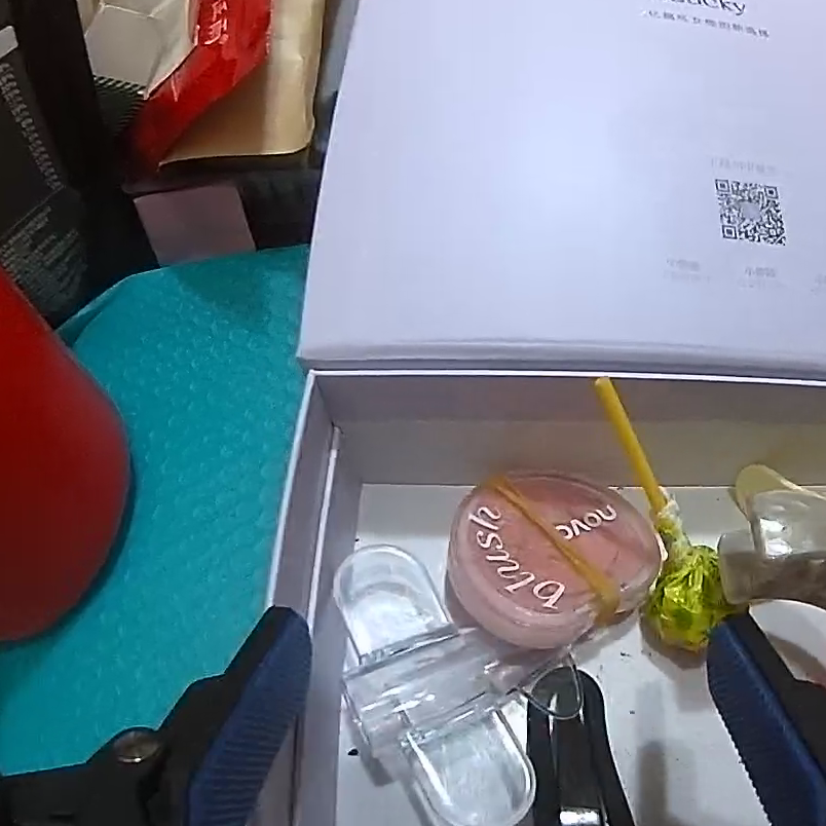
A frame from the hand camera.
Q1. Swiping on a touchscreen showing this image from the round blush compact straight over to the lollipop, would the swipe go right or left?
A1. right

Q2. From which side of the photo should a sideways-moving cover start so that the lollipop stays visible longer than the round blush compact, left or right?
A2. left

